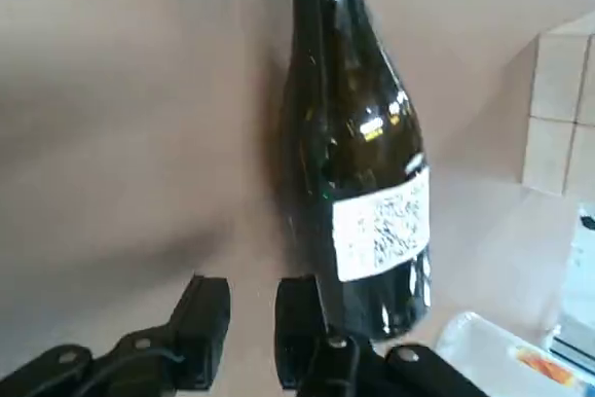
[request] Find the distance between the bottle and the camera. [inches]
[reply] The depth is 8.0 inches.
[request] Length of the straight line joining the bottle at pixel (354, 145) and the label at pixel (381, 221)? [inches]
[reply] About 1.7 inches apart.
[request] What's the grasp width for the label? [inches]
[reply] Approximately 2.4 inches.
